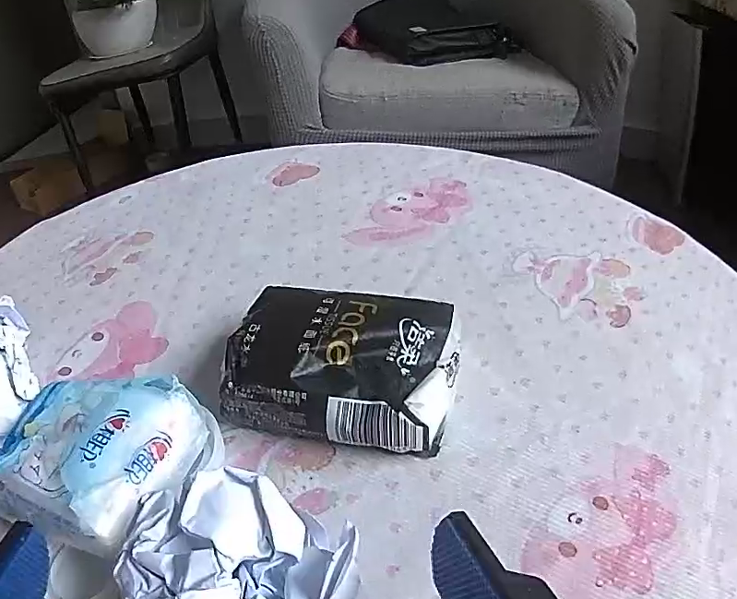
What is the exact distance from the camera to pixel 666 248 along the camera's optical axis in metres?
0.26

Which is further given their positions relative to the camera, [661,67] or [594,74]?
[661,67]

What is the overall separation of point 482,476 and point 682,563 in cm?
7.1

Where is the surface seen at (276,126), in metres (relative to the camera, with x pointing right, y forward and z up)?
(-0.156, 0.988, 0.315)

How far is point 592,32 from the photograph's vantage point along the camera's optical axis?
87.8 centimetres

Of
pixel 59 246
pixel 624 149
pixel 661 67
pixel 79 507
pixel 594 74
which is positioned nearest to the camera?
pixel 79 507

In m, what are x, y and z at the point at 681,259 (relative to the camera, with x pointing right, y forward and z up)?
(0.159, 0.253, 0.024)

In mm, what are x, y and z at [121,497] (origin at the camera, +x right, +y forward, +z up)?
(-63, 131, -52)

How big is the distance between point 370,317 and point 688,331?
139 mm

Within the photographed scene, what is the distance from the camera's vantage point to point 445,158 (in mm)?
345

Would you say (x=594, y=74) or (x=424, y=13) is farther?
(x=424, y=13)

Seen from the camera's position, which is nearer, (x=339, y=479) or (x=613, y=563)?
(x=613, y=563)

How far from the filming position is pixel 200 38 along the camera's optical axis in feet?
4.18

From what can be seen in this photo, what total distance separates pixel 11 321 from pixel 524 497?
205 millimetres

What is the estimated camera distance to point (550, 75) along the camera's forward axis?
99.4 cm

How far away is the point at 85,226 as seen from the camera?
31.3 cm

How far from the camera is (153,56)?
1.15 m

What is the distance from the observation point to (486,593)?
3.39 inches

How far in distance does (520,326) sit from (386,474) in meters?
0.09

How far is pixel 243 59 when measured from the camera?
1524 mm

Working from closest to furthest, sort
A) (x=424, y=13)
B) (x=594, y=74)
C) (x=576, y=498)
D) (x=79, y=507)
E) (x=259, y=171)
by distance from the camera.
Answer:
(x=79, y=507)
(x=576, y=498)
(x=259, y=171)
(x=594, y=74)
(x=424, y=13)

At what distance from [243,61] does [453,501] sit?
160.4 cm

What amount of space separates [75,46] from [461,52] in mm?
2268
